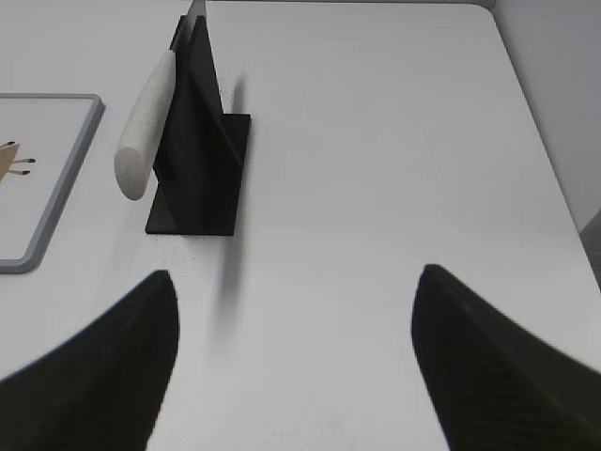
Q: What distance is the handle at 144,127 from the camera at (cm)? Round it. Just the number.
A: 29
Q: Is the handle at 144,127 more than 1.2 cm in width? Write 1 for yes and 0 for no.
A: 1
